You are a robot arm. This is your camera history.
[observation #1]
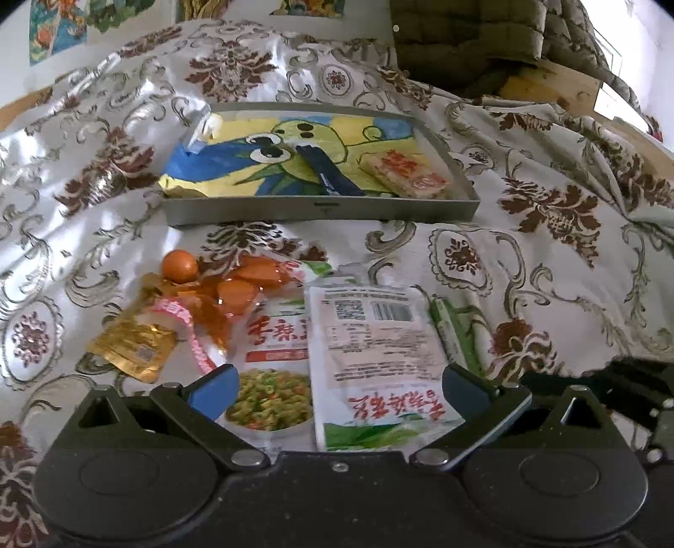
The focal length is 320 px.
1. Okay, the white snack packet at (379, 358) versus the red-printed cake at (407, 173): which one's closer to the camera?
white snack packet
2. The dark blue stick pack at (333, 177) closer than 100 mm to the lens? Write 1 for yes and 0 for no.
0
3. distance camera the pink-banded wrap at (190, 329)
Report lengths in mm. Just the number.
168
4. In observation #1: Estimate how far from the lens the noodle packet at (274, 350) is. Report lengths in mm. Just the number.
195
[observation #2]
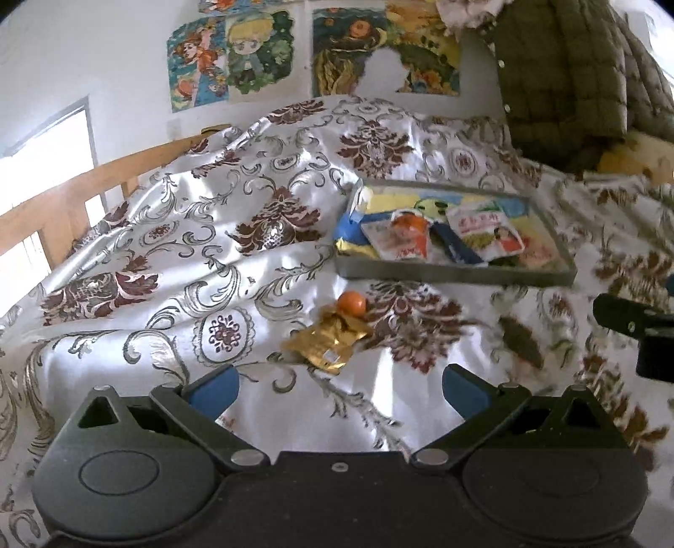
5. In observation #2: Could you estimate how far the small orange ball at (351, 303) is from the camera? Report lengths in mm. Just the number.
359
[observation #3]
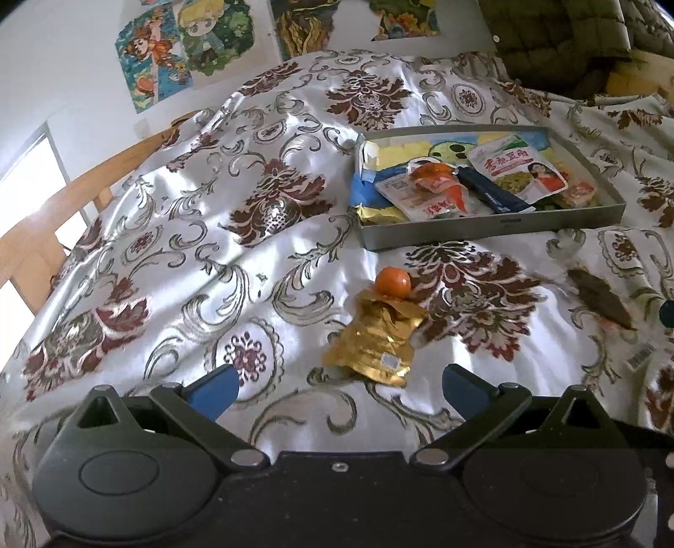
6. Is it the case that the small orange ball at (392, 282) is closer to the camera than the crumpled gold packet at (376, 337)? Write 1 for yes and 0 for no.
0
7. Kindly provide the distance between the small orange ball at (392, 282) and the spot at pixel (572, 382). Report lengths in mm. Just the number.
177
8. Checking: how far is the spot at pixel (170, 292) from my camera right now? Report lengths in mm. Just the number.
275
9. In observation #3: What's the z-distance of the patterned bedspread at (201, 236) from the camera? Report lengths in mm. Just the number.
375
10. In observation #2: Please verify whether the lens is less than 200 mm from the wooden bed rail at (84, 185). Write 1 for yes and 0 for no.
0
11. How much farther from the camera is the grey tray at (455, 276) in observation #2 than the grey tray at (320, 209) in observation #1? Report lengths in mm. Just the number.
90
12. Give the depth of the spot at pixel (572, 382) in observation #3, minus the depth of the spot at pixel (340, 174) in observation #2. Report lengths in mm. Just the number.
-418
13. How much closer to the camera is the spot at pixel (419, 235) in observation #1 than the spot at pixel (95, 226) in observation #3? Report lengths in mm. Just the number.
60
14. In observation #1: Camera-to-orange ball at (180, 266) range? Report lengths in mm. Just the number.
238
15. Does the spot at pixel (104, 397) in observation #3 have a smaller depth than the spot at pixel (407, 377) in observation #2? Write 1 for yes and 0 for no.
1
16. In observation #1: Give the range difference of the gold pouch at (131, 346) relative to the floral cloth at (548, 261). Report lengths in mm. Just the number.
-106
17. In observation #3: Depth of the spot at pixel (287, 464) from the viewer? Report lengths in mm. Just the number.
60
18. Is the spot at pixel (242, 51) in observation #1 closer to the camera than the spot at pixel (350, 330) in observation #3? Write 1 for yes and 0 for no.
0
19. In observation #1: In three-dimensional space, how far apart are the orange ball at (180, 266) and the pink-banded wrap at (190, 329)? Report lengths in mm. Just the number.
94
